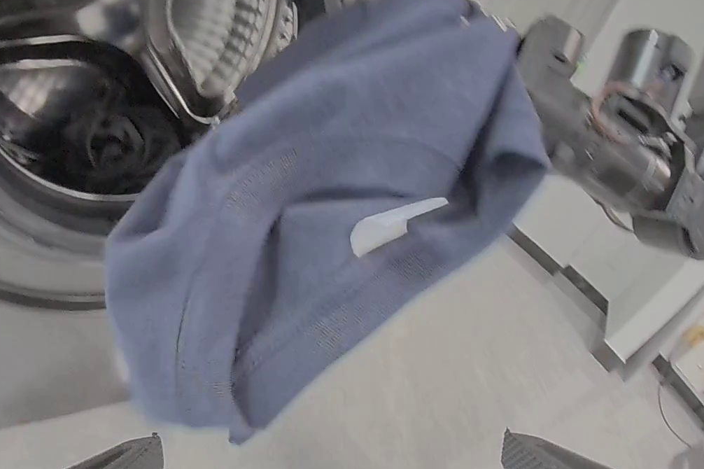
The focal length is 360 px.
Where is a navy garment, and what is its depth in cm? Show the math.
Pixel: (327, 197)
Opposite edges: (240, 113), (400, 310)
Size in pixels = √((400 - 240)² + (310 - 113)²) = 254 px
Actual size ≈ 10.0 cm
Depth = focal length × actual size / size in pixels = 360 × 10.0 / 254 = 14.2 cm
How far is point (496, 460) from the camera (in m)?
0.71
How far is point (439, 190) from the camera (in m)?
0.16
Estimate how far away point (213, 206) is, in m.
0.13
